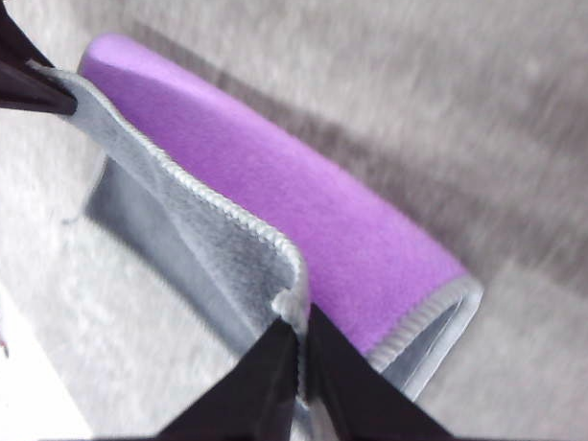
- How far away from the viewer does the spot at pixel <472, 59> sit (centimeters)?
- About 14.4cm
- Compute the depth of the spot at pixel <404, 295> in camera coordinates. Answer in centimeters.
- About 14.6cm
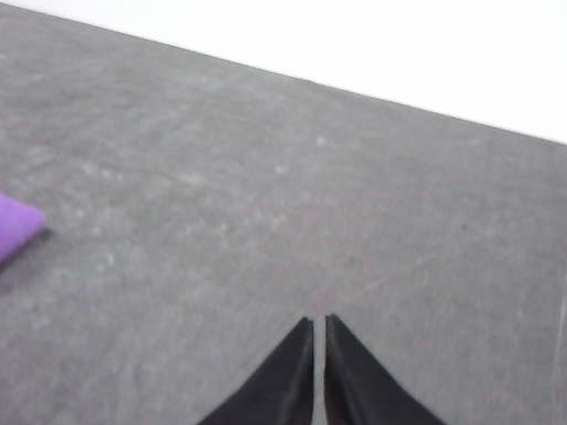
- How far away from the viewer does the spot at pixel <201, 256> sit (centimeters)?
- About 37.0cm
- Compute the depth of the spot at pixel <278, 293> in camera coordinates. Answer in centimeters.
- About 34.6cm
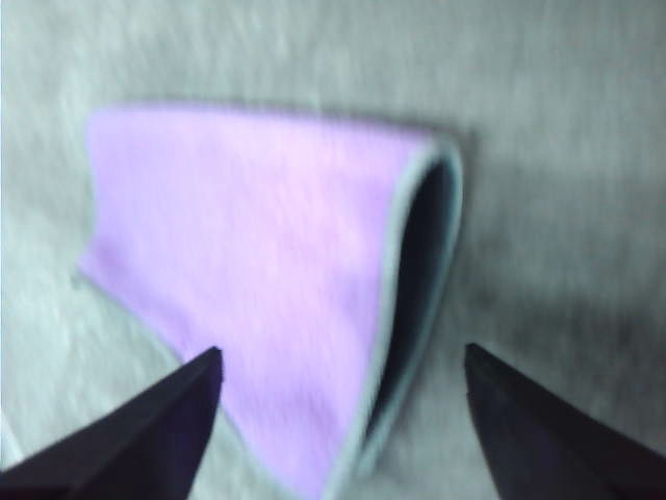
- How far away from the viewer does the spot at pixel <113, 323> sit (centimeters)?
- About 30.2cm
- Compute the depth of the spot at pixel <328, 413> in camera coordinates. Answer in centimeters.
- About 14.8cm
